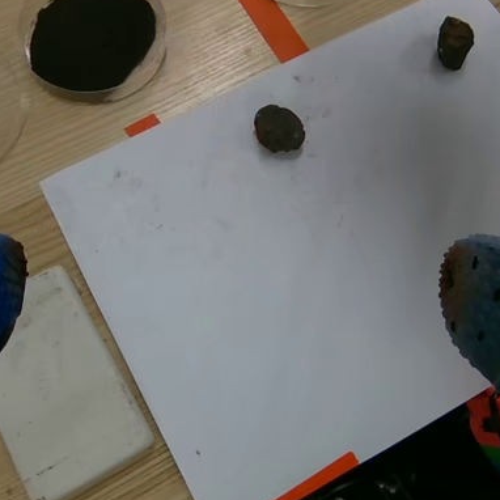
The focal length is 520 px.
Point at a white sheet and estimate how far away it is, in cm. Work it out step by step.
Pixel: (291, 280)
Endpoints: (275, 67), (445, 411)
Span in pixels = √((445 - 275)² + (411 - 67)²) = 384 px
Actual span ≈ 21.1 cm
Distance from the camera = focal length · actual span / span in pixels = 520 · 21.1 / 384 = 28.6 cm
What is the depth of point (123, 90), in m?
0.302
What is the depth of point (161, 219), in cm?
27.9
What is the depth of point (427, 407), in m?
0.250
